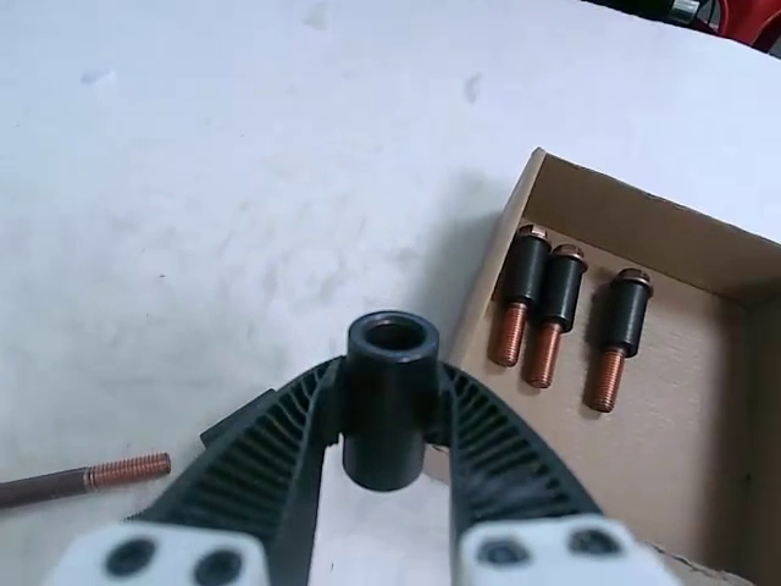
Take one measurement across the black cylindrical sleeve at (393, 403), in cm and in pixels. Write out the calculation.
Physical size ≈ 4.2 cm
Endpoints: (388, 490), (400, 311)
Size in the image = √((400 − 388)² + (490 − 311)²) = 179 px
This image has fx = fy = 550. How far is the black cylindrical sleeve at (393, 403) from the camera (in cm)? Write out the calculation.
Depth = focal length × physical size / size in the image = 550 × 4.2 / 179 = 12.9 cm
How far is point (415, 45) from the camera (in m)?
0.361
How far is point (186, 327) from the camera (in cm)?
24.7
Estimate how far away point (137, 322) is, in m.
0.246
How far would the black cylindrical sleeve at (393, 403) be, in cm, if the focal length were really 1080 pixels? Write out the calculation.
Depth = focal length × physical size / size in the image = 1080 × 4.2 / 179 = 25.3 cm
